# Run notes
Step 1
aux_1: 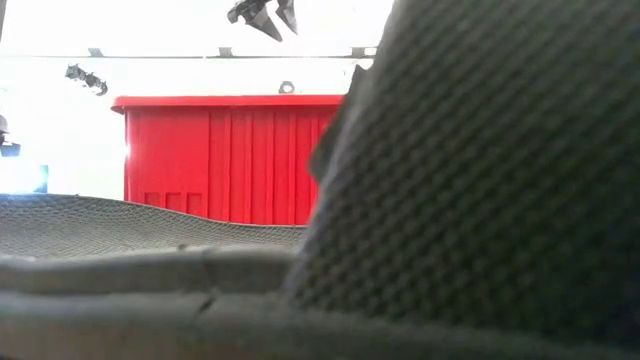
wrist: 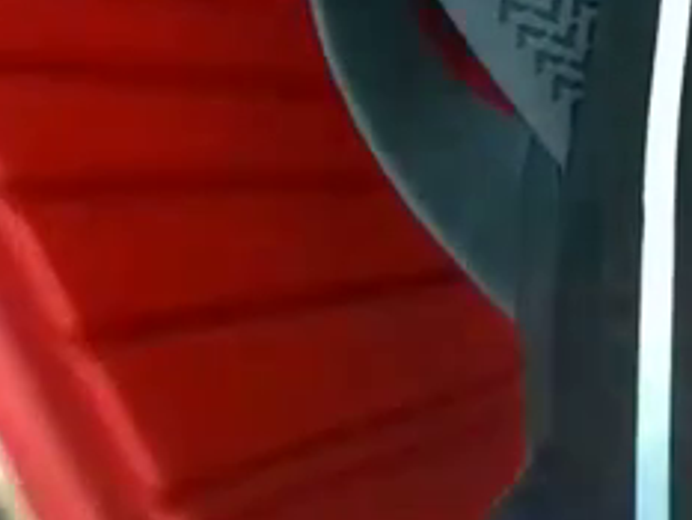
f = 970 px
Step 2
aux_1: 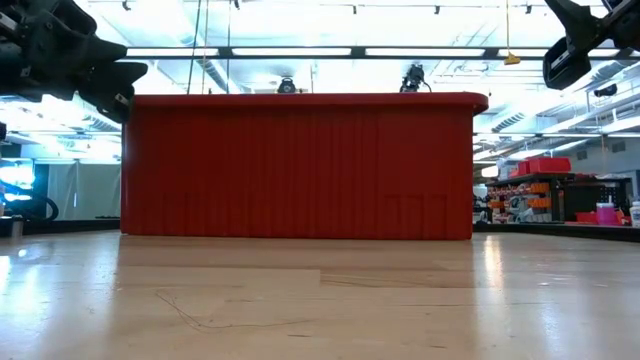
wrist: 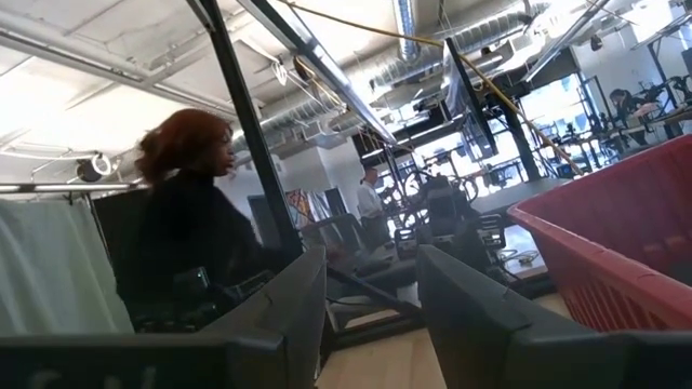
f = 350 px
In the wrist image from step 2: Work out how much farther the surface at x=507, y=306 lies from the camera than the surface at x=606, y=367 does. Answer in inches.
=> 1.0
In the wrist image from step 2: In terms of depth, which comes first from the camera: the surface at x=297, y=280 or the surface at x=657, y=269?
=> surface at x=297, y=280
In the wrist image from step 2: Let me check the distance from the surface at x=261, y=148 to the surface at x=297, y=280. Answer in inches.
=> 30.5
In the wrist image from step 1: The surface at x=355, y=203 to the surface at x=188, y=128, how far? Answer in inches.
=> 1.8
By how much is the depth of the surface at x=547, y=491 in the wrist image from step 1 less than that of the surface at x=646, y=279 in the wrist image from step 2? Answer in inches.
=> 4.7
